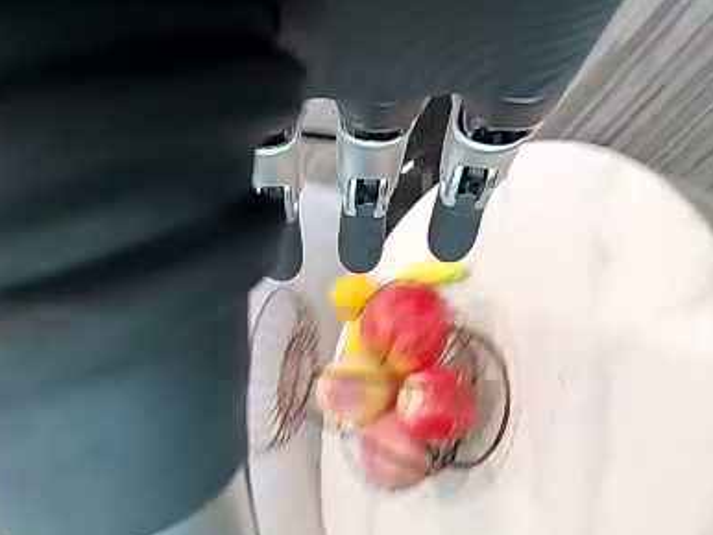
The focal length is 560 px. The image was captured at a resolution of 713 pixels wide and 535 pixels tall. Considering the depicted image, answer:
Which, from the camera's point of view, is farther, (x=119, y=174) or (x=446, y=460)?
(x=446, y=460)

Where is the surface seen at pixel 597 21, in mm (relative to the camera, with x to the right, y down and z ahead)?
(33, -34, 83)

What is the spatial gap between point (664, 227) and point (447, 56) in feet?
1.234

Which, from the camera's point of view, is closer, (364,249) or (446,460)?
(364,249)

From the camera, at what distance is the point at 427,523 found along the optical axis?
559mm

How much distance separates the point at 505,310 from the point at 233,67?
19.29 inches

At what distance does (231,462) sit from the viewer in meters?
0.070

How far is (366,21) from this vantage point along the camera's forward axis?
71 millimetres

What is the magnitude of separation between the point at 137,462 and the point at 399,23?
2.42 inches

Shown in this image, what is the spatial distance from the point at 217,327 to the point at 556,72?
69 millimetres

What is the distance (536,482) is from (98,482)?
454 millimetres

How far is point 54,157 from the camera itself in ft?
0.152

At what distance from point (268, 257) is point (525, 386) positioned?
0.451 meters

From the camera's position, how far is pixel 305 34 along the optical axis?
0.208 feet

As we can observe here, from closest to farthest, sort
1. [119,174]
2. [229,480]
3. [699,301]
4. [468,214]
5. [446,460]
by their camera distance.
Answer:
[119,174], [229,480], [468,214], [699,301], [446,460]

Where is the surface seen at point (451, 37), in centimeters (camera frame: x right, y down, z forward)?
(1.3, -3.0, 7.8)

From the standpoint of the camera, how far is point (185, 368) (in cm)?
5.9

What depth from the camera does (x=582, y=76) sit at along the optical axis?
857 mm

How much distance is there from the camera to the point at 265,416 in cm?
85.0

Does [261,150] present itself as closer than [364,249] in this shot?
Yes

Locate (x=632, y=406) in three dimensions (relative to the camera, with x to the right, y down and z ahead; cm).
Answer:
(19.1, 9.7, 39.2)

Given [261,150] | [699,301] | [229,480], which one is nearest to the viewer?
[229,480]

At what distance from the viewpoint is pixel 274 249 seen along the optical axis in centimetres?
6.8
